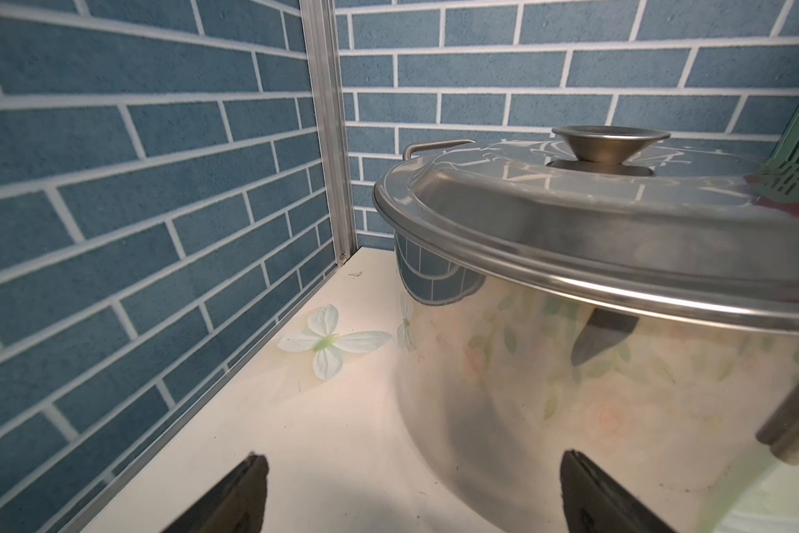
How far laterally do the gripper fingers have to travel to be aligned with the steel lid?
[A] left 3.8 inches
[B] right 3.8 inches
=> B
How much does the wrist need to advance for the fingertips to be even with the steel lid?
[A] 3.0 inches
[B] 5.2 inches
[C] 1.8 inches
[D] 1.0 inches
=> D
Tell me whether the hand should shift up or down, as the wrist camera sees it, to point at the steel lid.
[A] up
[B] down
=> A
